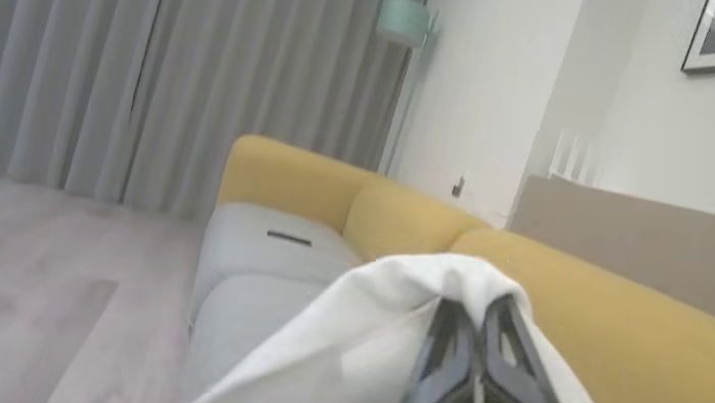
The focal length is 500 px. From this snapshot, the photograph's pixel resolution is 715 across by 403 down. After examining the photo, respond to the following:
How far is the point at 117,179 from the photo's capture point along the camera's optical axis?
3415 mm

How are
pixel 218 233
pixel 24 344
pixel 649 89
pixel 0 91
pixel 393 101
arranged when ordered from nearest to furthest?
pixel 24 344
pixel 649 89
pixel 218 233
pixel 0 91
pixel 393 101

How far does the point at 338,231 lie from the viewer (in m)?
2.730

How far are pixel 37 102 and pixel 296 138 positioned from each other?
141.5cm

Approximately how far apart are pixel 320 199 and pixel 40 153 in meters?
1.699

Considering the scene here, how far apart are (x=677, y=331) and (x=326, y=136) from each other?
122.71 inches

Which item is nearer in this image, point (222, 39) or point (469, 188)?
point (469, 188)

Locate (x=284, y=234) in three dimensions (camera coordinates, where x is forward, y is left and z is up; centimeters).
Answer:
(197.9, 26.5, -12.7)

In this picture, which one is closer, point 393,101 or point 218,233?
point 218,233

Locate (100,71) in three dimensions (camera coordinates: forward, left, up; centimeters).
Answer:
(332.2, 143.8, 73.2)

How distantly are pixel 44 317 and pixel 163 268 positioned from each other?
0.766 m

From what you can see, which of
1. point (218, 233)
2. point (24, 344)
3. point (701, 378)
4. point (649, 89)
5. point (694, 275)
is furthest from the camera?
point (218, 233)

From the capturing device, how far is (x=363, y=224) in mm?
2400

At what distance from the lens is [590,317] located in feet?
2.867

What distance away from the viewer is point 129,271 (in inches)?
88.74

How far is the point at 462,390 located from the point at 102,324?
1.853 meters

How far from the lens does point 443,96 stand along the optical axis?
2.870 meters

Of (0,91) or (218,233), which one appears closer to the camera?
(218,233)

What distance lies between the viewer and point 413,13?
10.012 ft

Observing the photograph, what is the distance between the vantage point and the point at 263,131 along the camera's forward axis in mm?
3582

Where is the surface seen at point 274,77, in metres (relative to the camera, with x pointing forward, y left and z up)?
(3.551, 0.515, 0.795)

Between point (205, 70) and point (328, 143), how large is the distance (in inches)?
33.56

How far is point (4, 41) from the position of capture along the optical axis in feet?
10.529
